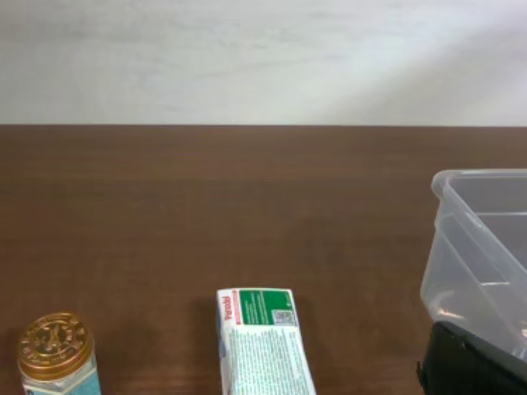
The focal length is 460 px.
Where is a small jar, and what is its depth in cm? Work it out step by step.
Position in the image: (58, 364)
Edge pixels: (22, 374), (96, 364)
Span in pixels = √((96 - 22)² + (374 - 364)²) = 75 px
True span ≈ 3.8 cm
Depth = focal length · true span / span in pixels = 460 · 3.8 / 75 = 23.3 cm
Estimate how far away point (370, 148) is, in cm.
56.7
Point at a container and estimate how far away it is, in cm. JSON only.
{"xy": [513, 263], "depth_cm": 22.7}
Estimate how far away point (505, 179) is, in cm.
30.6
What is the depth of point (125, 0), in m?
0.549
